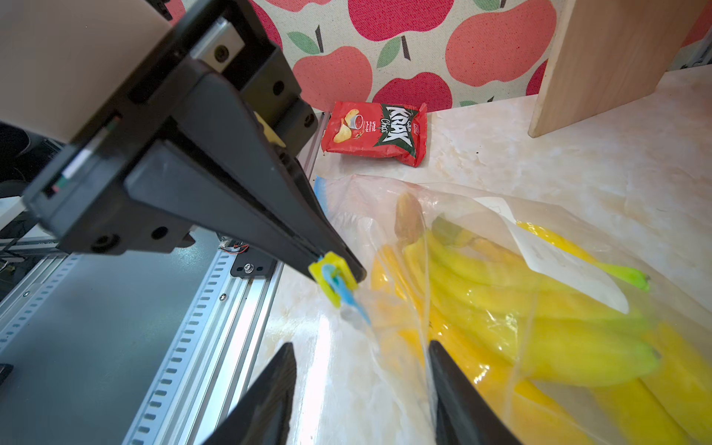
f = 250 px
If the robot kept only the right half of the image, would the banana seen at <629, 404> still be visible?
Answer: yes
With depth measured from the camera, does `depth(the packet seen at <372, 130>) < depth(the banana)` hold?
Answer: no
To push the packet seen at <372, 130> away from the banana, should I put my hand on the left or right side of the packet seen at <372, 130>, as seen from the camera?
Answer: right
Cropping away the lower part of the picture bit by bit, which of the banana or the packet seen at <372, 130> is the last to remain?
Answer: the packet
